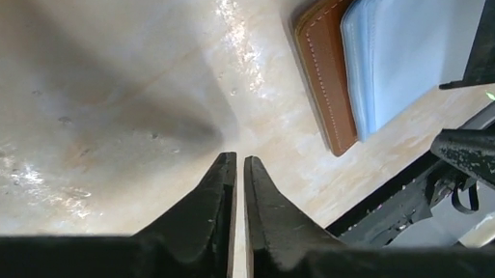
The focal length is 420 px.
> am I lined up on the leather at (x=316, y=33) to within 3 cm
Return a boolean.
False
> how much further forward from the jaw tips to the leather at (x=316, y=33)
Round it.
2 cm
